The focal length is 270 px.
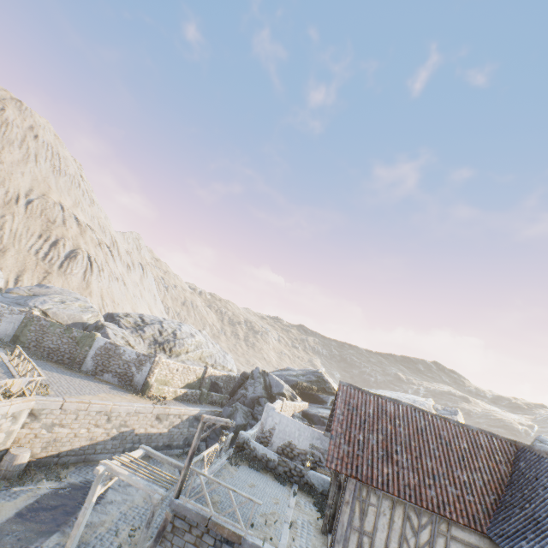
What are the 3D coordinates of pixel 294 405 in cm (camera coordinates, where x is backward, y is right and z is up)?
(-2559, 196, -1228)

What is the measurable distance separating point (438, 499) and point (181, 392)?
21007 millimetres

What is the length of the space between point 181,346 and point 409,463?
27100 mm

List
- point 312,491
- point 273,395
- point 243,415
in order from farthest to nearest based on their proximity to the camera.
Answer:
point 273,395
point 243,415
point 312,491

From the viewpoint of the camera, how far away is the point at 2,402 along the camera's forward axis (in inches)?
509

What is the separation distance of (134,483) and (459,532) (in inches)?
473

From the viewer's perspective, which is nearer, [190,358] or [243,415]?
[243,415]

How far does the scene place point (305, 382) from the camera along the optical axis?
3216cm

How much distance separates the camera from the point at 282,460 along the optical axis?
15961 mm

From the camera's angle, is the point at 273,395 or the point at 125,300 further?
the point at 125,300

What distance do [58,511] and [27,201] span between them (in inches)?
2548

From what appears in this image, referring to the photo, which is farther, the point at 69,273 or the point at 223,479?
the point at 69,273

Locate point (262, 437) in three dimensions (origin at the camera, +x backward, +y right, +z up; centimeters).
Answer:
(-1720, -73, -1024)

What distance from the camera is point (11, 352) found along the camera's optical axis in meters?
21.3

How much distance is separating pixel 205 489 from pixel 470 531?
30.4 ft

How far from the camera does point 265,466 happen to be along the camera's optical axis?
16.1 metres

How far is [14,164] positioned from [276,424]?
77.3m

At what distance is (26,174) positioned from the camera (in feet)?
200

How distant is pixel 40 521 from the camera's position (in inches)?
456

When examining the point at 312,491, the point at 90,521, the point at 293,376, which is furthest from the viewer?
the point at 293,376

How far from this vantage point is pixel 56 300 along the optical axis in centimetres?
2847

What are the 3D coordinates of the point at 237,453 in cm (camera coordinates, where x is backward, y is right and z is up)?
(-1655, -220, -1083)

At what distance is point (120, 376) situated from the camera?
23.1 m
